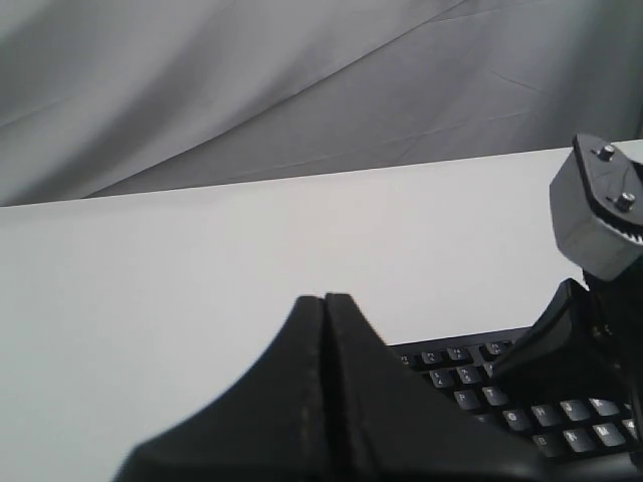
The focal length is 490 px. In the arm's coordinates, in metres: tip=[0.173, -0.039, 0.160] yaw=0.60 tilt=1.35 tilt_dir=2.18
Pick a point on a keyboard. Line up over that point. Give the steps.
Keyboard: pixel (472, 377)
Where the gripper would land: below the image
Offset right in the image ≈ 0.094 m
Offset up in the image ≈ 0.133 m
Image right, in the arm's axes = (cos(yaw), sin(yaw)) = (cos(0.60), sin(0.60)) = (0.825, 0.565)
Image up, in the arm's axes = (-sin(yaw), cos(yaw)) = (-0.565, 0.825)
Move = offset right × image right + offset up × image up = 0.094 × (0.825, 0.565) + 0.133 × (-0.565, 0.825) = (0.002, 0.163) m
Goal = tip + move = (0.173, -0.039) + (0.002, 0.163) = (0.175, 0.124) m
Length of the move = √(0.002² + 0.163²) = 0.163 m
Lined up already (within 0.02 m)? 0.163 ≥ 0.02, so no
